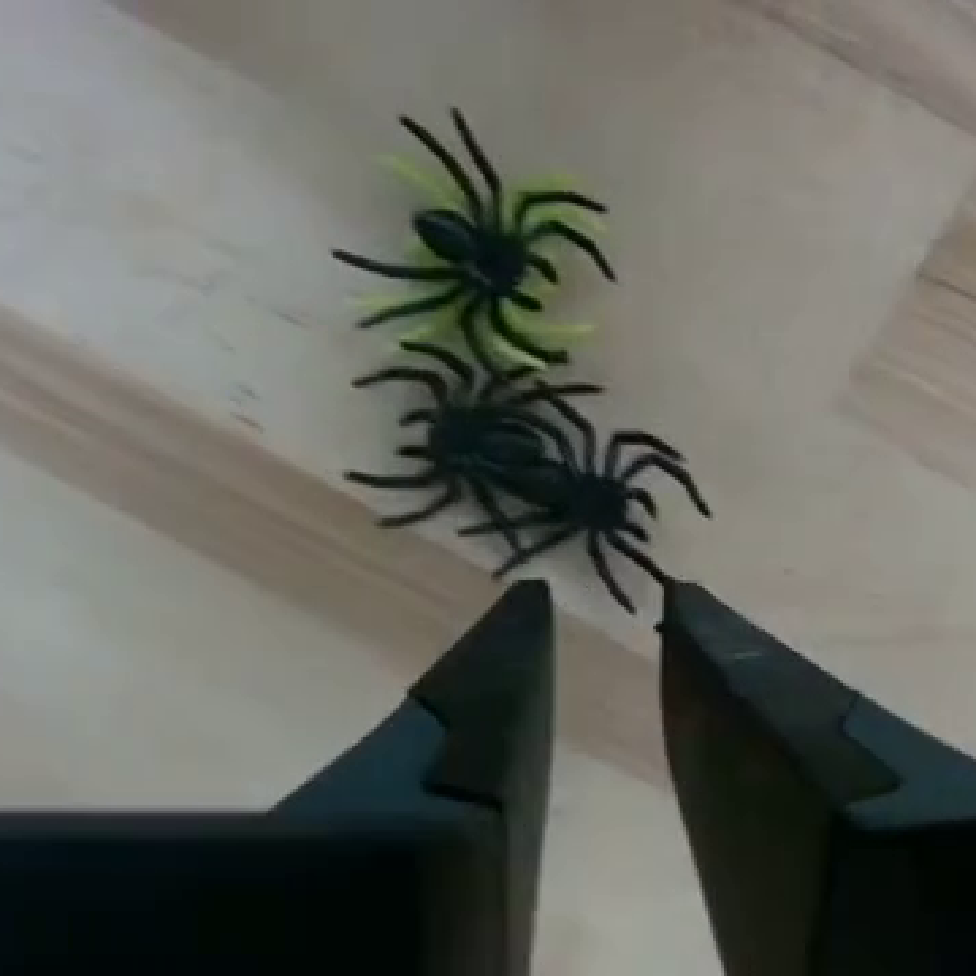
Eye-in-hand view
how do i move the hand so it points straight at the black spider seen at (481, 239), left/right and up/down
Measure in millimeters. Move 18mm left and 44mm up.
How much does the wrist need to advance for the fingertips to be even with the black spider seen at (481, 239) in millimeters? 25mm or so.
